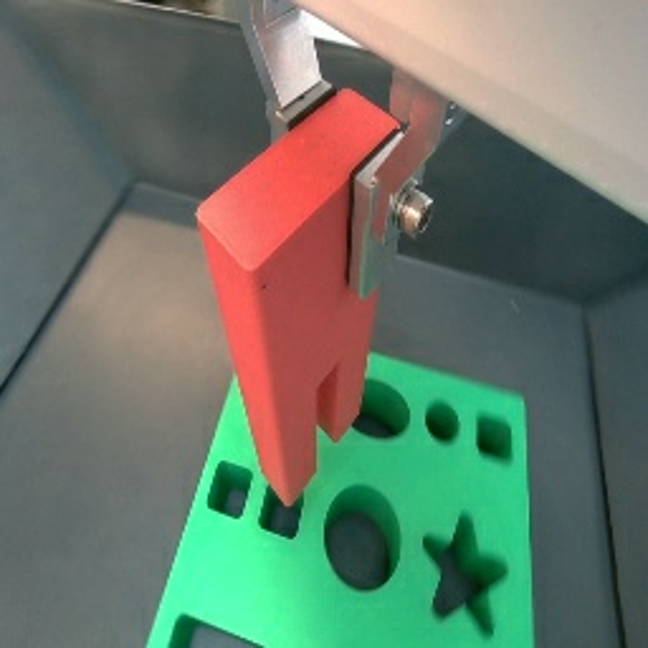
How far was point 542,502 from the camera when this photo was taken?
327 mm

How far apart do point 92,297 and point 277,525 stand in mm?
266

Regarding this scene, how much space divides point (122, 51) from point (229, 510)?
1.196ft

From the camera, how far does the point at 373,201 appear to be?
111mm

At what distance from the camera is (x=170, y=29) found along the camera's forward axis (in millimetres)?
389

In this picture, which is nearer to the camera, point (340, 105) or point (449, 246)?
point (340, 105)

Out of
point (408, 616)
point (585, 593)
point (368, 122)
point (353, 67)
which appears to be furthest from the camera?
point (353, 67)

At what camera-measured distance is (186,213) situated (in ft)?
1.536

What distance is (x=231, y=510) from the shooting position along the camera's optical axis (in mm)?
309

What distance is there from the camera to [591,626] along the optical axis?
11.33 inches

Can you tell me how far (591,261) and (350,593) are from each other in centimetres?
33.5

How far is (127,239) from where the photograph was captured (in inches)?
17.62

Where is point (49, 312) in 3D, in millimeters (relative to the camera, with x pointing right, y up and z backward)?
(-273, 9, -400)

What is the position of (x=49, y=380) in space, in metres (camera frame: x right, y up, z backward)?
(-0.250, -0.040, -0.366)

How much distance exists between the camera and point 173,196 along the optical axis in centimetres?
48.1

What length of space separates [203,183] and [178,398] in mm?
206

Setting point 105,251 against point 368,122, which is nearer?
point 368,122

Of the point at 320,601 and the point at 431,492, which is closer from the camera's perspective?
the point at 320,601

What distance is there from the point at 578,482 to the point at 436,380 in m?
0.145

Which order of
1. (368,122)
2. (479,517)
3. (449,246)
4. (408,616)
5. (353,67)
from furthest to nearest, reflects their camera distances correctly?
(449,246), (353,67), (479,517), (408,616), (368,122)

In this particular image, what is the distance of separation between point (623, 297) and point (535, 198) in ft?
0.370

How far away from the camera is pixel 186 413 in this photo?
1.168 ft

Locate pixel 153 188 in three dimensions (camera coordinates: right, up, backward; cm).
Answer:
(-20.2, 12.6, -48.6)
